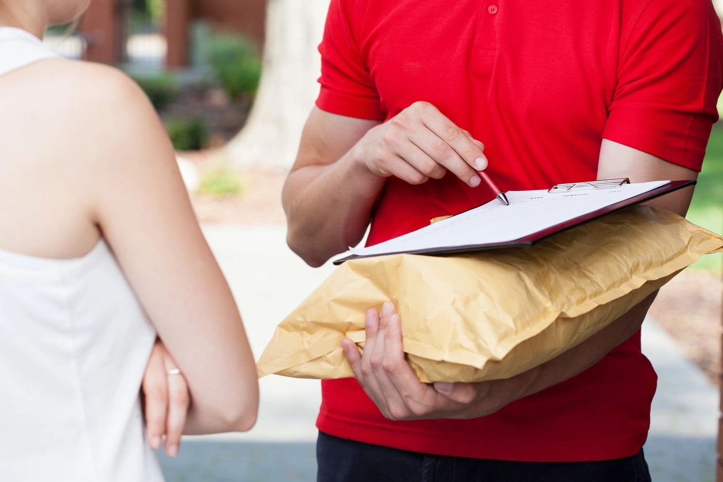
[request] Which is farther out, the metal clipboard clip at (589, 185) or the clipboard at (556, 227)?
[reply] metal clipboard clip
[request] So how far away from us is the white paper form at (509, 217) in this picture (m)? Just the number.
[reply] 1.33
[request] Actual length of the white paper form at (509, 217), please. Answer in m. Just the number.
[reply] 0.31
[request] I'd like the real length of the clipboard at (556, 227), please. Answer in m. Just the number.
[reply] 0.33
